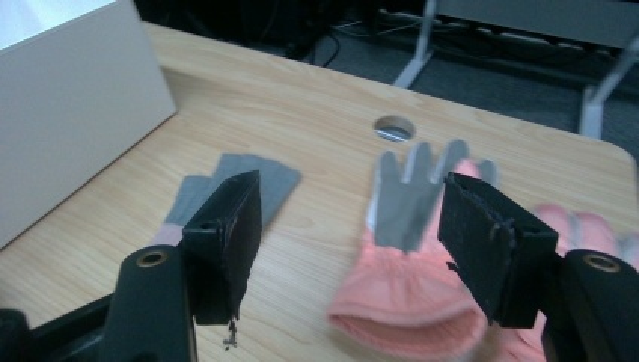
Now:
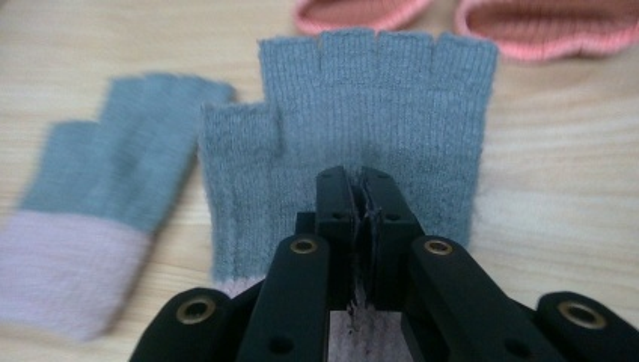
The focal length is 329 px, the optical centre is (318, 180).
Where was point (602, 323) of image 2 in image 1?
on the gripper
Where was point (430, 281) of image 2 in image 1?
on the gripper
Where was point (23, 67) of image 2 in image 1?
[112, 235]
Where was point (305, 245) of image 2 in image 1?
on the gripper
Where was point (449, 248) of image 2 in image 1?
on the gripper
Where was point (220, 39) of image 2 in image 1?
[266, 282]
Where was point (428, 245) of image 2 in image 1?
on the gripper
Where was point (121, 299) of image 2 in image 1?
out of view
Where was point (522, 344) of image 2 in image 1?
on the gripper
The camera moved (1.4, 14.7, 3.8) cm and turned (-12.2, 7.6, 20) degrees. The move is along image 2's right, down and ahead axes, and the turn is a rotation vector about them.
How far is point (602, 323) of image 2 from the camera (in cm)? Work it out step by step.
Same point in image 1: it moves with the camera, so can't triangulate
Estimated depth ≈ 5.2 cm
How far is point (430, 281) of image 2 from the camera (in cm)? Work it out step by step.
Same point in image 1: it moves with the camera, so can't triangulate
Estimated depth ≈ 6.1 cm
